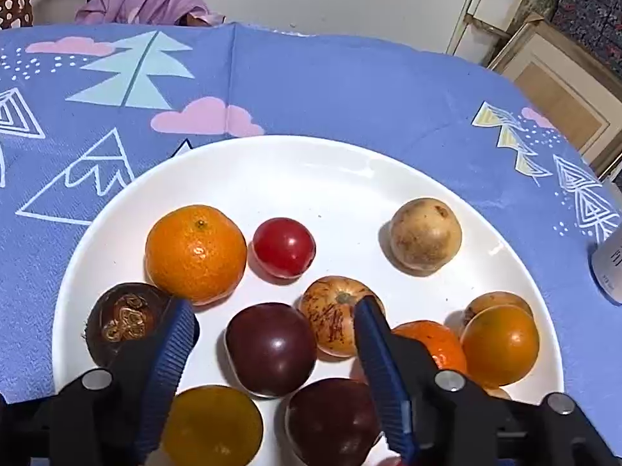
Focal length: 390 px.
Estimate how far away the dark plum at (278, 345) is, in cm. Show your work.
Actual size ≈ 3.5 cm
Edges: (232, 368), (311, 329)
Size in pixels = √((311 − 232)² + (368 − 329)²) = 88 px
Distance = focal length × actual size / size in pixels = 390 × 3.5 / 88 = 15.5 cm
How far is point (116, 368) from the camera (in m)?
0.080
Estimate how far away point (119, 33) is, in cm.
37.5
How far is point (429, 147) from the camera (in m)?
0.343
